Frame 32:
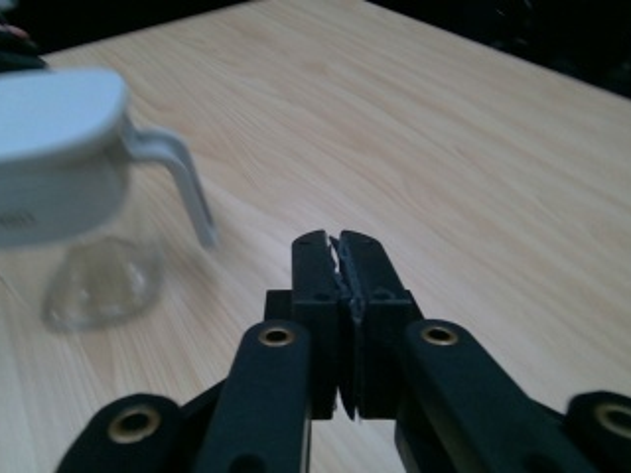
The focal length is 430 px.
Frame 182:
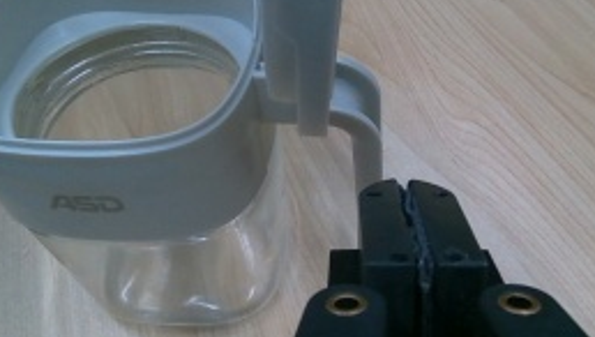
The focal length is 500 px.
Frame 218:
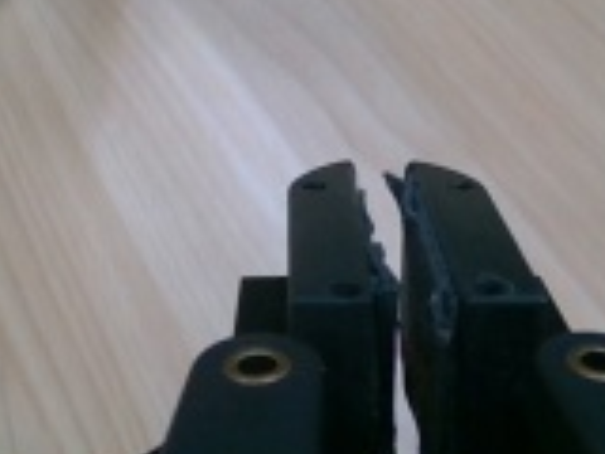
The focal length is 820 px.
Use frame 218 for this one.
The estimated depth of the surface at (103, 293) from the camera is 8 in.
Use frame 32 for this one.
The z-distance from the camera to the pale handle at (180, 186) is 9 in.
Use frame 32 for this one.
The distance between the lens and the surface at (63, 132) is 7 in.
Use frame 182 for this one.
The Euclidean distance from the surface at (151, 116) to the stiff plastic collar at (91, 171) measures 6 in.
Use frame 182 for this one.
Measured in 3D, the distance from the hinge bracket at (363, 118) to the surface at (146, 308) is 4 in.
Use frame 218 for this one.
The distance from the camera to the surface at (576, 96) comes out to 10 in.
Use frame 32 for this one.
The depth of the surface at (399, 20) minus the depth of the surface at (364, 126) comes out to 7 in.
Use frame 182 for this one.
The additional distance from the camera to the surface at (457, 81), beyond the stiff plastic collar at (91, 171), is 6 in.
